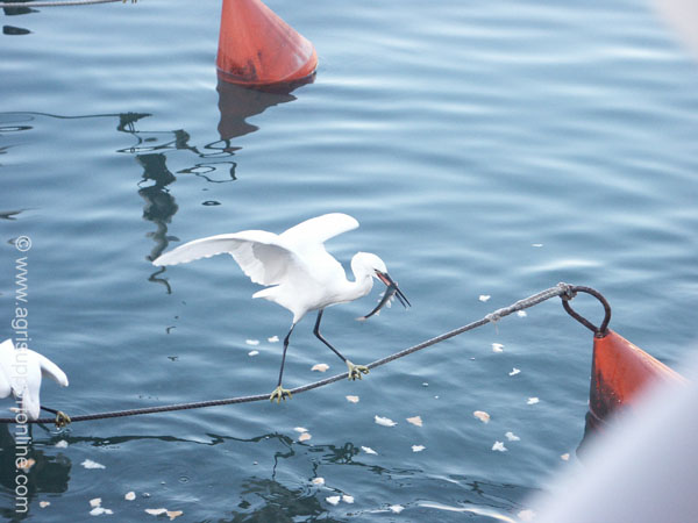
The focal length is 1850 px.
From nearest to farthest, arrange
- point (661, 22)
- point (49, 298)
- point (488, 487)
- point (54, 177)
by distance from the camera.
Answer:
1. point (488, 487)
2. point (49, 298)
3. point (54, 177)
4. point (661, 22)

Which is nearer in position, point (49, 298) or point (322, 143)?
point (49, 298)

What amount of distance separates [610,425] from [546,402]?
119cm

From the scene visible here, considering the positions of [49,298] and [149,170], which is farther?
[149,170]

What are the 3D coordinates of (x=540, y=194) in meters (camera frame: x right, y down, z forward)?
(2.06, -0.72, 19.92)

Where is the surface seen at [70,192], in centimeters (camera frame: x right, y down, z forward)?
(-292, -73, 1937)

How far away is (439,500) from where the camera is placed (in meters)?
12.3

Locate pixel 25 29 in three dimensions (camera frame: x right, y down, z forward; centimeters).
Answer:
(-468, -335, 2672)

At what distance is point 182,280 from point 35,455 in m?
4.34

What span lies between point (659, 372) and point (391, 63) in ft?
44.7

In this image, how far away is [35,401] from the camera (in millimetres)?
12281

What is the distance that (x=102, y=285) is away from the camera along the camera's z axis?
1673cm

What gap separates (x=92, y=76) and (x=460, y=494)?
1326 centimetres

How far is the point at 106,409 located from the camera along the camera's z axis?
45.1ft

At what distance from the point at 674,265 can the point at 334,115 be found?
6603 mm

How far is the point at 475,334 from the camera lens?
15984 mm

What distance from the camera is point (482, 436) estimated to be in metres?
13.5

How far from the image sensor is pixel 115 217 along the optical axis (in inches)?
734

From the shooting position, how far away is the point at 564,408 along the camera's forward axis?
46.7 ft

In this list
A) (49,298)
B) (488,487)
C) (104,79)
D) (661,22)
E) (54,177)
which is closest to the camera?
(488,487)

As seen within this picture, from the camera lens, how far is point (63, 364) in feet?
48.3

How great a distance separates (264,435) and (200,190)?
21.8ft

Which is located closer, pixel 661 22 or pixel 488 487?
pixel 488 487
